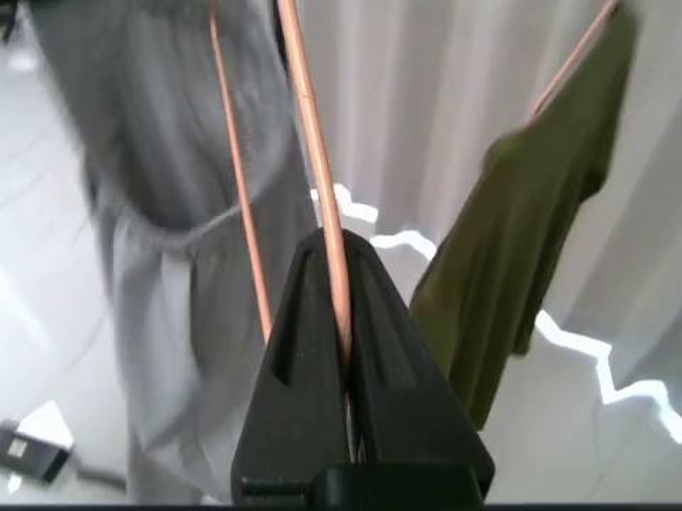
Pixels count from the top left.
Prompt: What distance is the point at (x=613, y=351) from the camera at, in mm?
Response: Depth: 1288 millimeters.

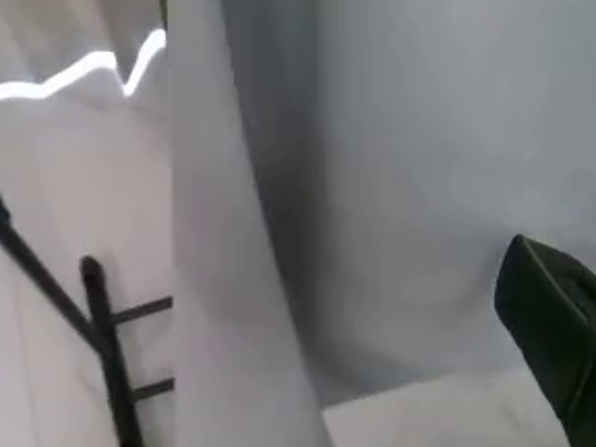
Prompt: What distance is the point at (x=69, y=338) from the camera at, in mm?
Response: Depth: 1132 millimeters.

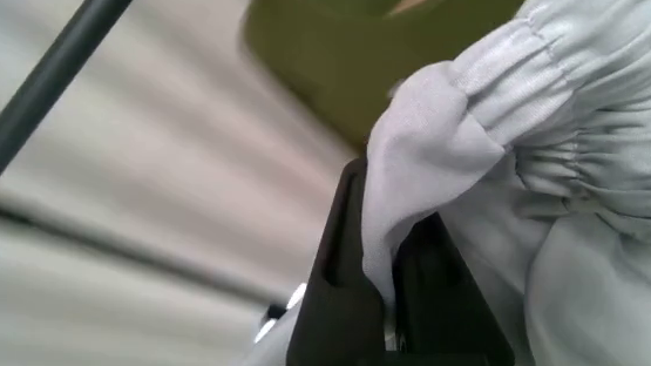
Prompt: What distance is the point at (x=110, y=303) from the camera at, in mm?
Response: Depth: 1193 millimeters.

